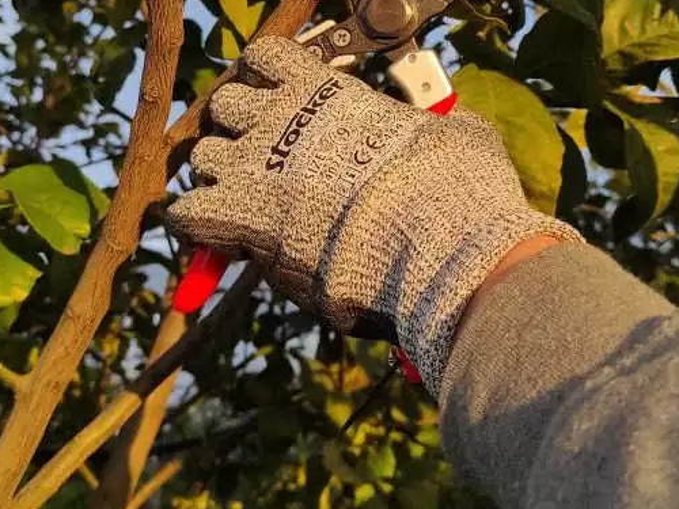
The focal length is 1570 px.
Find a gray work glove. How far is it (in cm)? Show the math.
Position in the image: (356, 201)
Edges: (213, 120), (494, 266)
Size in the image = √((494 - 213)² + (266 - 120)²) = 317 px
Real size ≈ 13.9 cm
Depth = focal length · real size / size in the image = 1570 · 13.9 / 317 = 68.8 cm
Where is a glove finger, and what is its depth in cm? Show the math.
Position in the image: (280, 60)
Edges: (243, 53), (332, 69)
Size in the image = √((332 - 243)² + (69 - 53)²) = 90 px
Real size ≈ 4.0 cm
Depth = focal length · real size / size in the image = 1570 · 4.0 / 90 = 69.8 cm
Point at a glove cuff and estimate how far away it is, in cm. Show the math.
Position in the image: (463, 284)
Edges: (408, 353), (531, 211)
Size in the image = √((531 - 408)² + (353 - 211)²) = 188 px
Real size ≈ 7.6 cm
Depth = focal length · real size / size in the image = 1570 · 7.6 / 188 = 63.5 cm
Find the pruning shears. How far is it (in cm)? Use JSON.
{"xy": [371, 34], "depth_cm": 71.4}
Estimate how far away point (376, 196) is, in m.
0.676
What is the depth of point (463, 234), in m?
0.649
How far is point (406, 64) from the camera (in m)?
0.726
